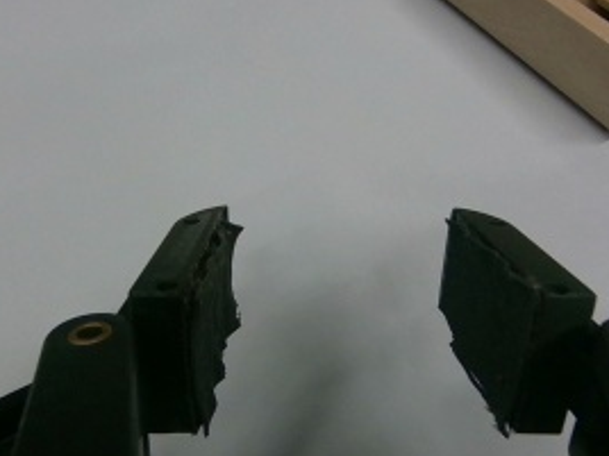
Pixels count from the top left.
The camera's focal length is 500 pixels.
- the spot at pixel 89,302 camera depth (meters): 0.148
- sensor-to-spot at pixel 585,225 distance (meters): 0.160
- the spot at pixel 430,248 depth estimate (meters): 0.156
- the spot at pixel 37,203 z distance from camera (meters): 0.169
- the spot at pixel 305,212 distance from viewpoint (meters): 0.165
- depth reading for the spot at pixel 326,198 (meters): 0.168
- viewer distance to the spot at pixel 169,173 (meters): 0.175
